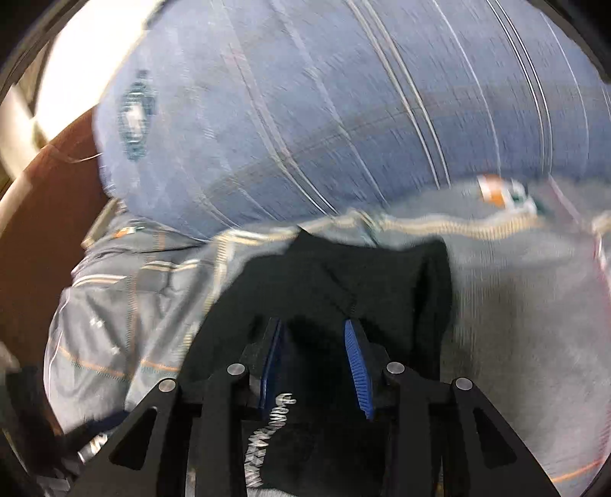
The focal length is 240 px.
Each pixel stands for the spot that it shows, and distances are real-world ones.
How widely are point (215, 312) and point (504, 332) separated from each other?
0.693ft

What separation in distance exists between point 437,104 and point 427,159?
6.4cm

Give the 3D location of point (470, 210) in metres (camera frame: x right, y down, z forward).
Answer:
(0.151, -0.049, 0.182)

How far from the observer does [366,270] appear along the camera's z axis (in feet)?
0.486

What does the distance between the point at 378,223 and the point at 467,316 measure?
134mm

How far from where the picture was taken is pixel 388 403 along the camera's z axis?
0.211 ft

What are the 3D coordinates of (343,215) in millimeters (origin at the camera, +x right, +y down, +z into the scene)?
(39, -56, 279)

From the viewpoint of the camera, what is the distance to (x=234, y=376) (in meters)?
0.072

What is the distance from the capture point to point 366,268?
0.149 m

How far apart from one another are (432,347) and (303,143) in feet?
0.768

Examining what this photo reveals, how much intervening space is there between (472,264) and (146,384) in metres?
0.386

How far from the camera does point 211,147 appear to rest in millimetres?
272

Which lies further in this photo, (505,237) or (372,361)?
(505,237)

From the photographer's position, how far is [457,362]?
114 millimetres

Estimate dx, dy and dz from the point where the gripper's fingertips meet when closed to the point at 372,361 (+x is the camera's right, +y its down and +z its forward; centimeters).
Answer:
(2.3, 0.3, -4.4)

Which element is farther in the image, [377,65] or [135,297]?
[135,297]

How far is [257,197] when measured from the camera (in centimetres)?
30.6

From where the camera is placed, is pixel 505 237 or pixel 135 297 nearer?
pixel 505 237

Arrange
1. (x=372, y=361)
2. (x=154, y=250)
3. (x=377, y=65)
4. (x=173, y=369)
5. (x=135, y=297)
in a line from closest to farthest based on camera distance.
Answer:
(x=372, y=361) < (x=377, y=65) < (x=173, y=369) < (x=135, y=297) < (x=154, y=250)

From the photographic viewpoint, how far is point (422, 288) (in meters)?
0.128

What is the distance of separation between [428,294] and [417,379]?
0.068m

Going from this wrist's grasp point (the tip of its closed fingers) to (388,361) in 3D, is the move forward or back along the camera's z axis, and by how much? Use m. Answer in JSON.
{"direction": "back", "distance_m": 0.043}

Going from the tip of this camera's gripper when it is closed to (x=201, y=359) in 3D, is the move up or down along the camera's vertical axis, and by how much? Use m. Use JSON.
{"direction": "down", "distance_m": 0.033}

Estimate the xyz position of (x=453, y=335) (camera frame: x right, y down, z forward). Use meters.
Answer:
(0.091, 0.046, 0.125)

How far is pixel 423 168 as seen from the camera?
22.0cm

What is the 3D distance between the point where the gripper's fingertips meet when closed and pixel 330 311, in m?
0.016

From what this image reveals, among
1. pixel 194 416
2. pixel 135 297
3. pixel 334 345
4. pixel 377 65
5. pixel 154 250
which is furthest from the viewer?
pixel 154 250
